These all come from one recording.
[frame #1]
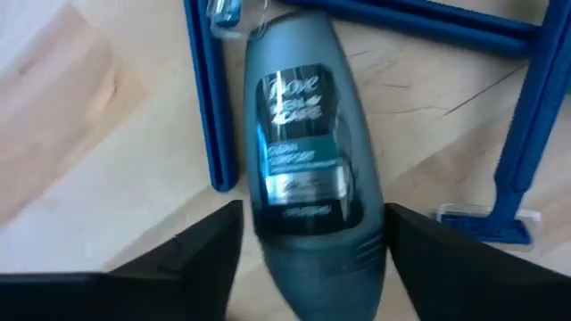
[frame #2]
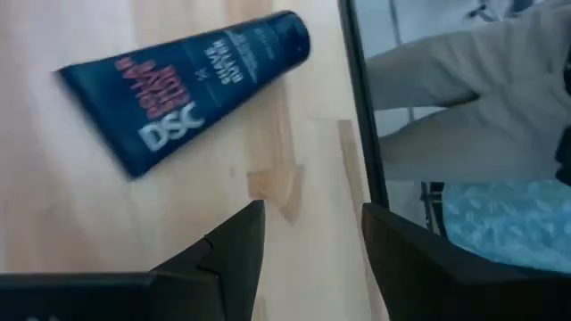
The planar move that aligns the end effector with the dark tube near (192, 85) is 5 cm to the left and 5 cm up.
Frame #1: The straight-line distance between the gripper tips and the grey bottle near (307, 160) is 3 cm.
